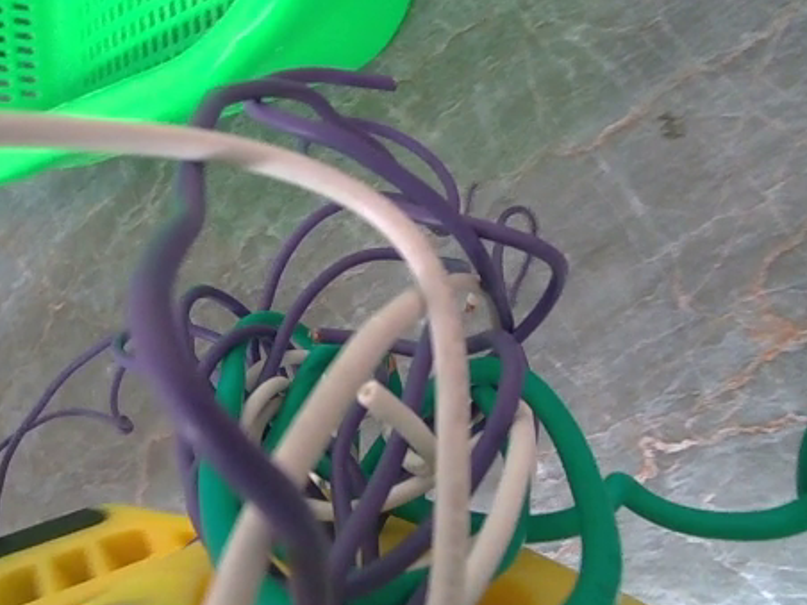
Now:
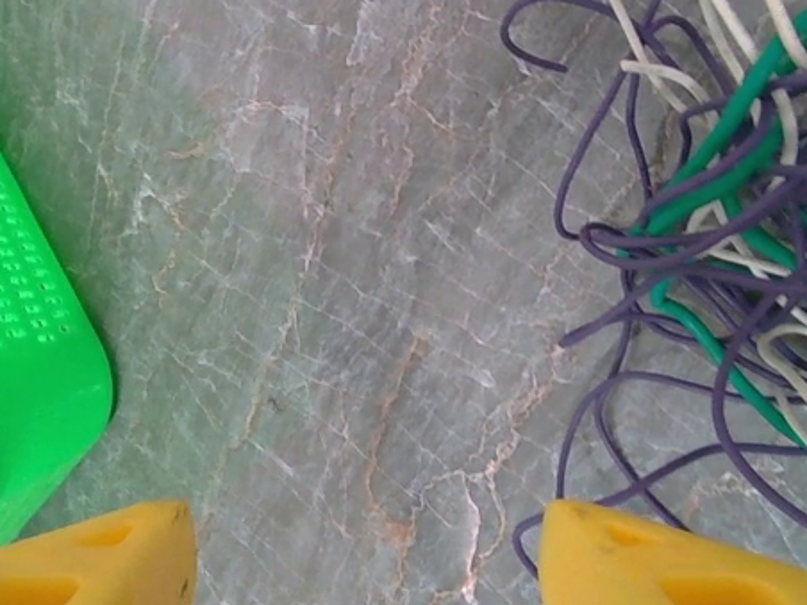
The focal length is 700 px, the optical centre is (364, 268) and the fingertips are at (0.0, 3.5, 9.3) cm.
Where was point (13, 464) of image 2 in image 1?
[328, 19]
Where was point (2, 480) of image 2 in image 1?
[318, 24]
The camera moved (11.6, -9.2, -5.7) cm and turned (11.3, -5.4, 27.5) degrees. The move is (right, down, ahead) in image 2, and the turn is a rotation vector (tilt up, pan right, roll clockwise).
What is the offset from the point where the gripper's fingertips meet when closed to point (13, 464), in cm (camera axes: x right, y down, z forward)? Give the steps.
In image 1: (328, 19)
Lens distortion: small
Without the rotation = (328, 19) rotated by (-11.3, 5.4, -27.5) degrees = (318, 189)
Parallax in x = 318 − 13 = 305 px
Pixels from centre = 318 − 364 = -46 px
Depth = (focal length × move right − pixels from centre × move ahead) / parallax = (700 × 11.6 − (-46) × (-5.7)) / 305 = (8120 − 262.2) / 305 = 7857.8 / 305 = 25.8 cm
Right of the camera ≈ -13.1 cm
Down from the camera ≈ 7.3 cm
Offset = (right, down, depth) − fingertips = (-13.1, 7.3, 25.8) − (0.0, 3.5, 9.3) = (-13.1, 3.8, 16.5) cm
Between the fingers? no
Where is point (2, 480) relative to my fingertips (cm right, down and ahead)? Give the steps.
In image 1: (318, 24)
Lens distortion: small
Without the rotation = (318, 24) rotated by (-11.3, 5.4, -27.5) degrees = (312, 198)
Parallax in x = 312 − 2 = 310 px
Pixels from centre = 312 − 364 = -52 px
Depth = (focal length × move right − pixels from centre × move ahead) / parallax = (700 × 11.6 − (-52) × (-5.7)) / 310 = (8120 − 296.4) / 310 = 7823.6 / 310 = 25.2 cm
Right of the camera ≈ -13.2 cm
Down from the camera ≈ 7.7 cm
Offset = (right, down, depth) − fingertips = (-13.2, 7.7, 25.2) − (0.0, 3.5, 9.3) = (-13.2, 4.2, 15.9) cm
Between the fingers? no
